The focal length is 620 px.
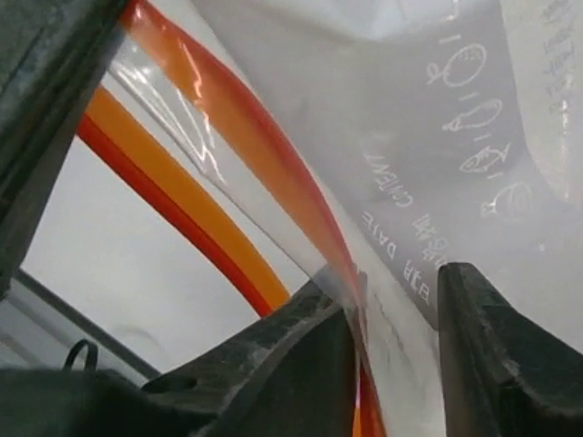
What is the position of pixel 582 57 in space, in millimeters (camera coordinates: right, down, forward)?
(172, -96, 338)

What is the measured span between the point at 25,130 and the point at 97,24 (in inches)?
0.71

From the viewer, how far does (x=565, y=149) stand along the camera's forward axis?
1.120ft

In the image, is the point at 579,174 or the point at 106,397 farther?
the point at 579,174

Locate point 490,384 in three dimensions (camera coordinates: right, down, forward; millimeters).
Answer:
(25, 21, 76)

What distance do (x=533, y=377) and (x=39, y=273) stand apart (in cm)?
51.6

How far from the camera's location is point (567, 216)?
336mm

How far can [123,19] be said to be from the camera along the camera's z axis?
97 mm

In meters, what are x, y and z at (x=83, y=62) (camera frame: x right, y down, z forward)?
(-0.029, -0.022, 0.094)

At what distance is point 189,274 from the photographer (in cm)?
46.5

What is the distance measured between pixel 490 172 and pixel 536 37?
8.7 cm

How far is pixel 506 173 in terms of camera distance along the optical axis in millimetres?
360

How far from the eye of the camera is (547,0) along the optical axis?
1.144 feet

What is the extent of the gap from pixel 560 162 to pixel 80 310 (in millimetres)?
372

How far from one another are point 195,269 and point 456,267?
0.342 meters

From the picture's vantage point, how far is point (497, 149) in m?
0.363

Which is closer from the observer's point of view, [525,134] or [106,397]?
[106,397]

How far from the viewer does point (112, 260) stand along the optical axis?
0.503 metres

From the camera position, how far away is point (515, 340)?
0.091 meters

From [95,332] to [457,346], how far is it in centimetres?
43.3
